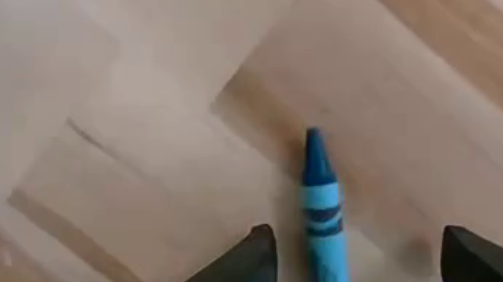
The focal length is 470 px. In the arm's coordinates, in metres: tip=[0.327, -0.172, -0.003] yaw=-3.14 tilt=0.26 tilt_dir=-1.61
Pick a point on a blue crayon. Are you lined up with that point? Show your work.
Blue crayon: pixel (326, 253)
Where the gripper would land: (366, 240)
Offset right in the picture ~ -0.010 m
Offset up in the picture ~ -0.001 m
Picture right, in the arm's axes = (cos(yaw), sin(yaw)) = (cos(-3.14), sin(-3.14)) = (-1.000, -0.002)
Picture up, in the arm's axes = (-sin(yaw), cos(yaw)) = (0.002, -1.000)
Move = offset right * picture right + offset up * picture up = -0.010 * (-1.000, -0.002) + (-0.001) * (0.002, -1.000) = (0.010, 0.001) m
Target = tip + move = (0.327, -0.172) + (0.010, 0.001) = (0.337, -0.171) m
Length of the move = sqrt(0.010**2 + 0.001**2) = 0.010 m
Lined up (within 0.02 m)? 0.010 < 0.02, so yes
